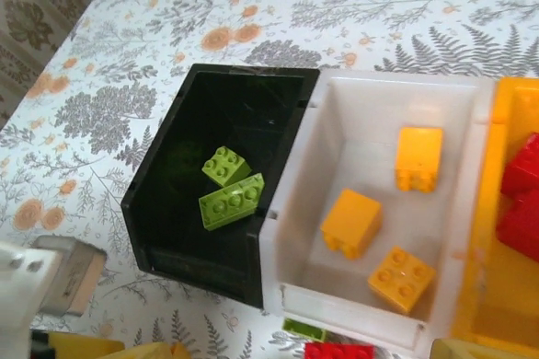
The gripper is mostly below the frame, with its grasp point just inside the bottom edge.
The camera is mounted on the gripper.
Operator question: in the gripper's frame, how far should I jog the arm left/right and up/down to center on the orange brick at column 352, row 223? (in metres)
right 0.041 / down 0.042
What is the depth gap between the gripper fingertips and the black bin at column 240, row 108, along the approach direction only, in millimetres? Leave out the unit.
282
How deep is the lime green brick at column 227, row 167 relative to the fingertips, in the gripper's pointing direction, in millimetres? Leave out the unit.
250
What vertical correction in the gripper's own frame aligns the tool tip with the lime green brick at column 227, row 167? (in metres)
down 0.024
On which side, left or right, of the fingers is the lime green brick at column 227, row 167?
left
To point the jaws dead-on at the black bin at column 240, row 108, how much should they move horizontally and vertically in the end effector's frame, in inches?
left 2.1 / up 1.0
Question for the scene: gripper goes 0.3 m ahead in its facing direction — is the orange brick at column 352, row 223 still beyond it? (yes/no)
No
